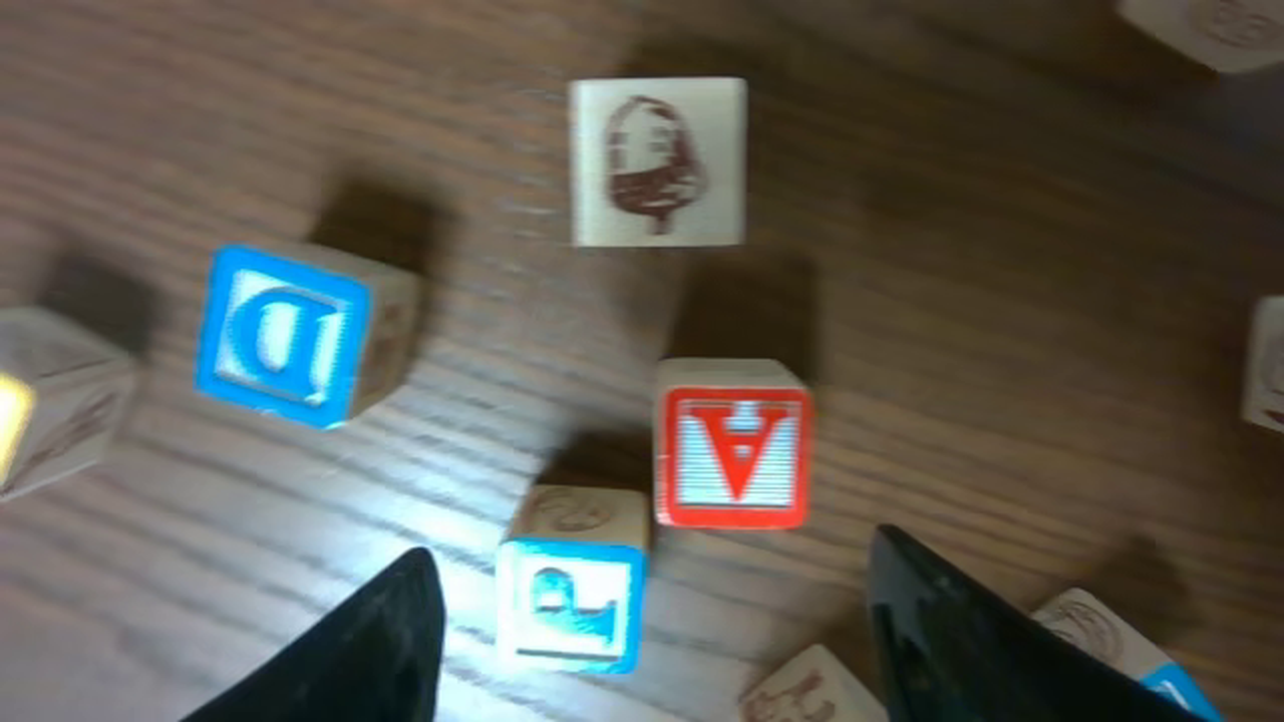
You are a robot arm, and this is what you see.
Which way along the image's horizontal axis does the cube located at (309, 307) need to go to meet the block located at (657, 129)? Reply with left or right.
right
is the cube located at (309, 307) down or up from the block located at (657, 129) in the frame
down
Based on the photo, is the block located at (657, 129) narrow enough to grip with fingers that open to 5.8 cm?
yes
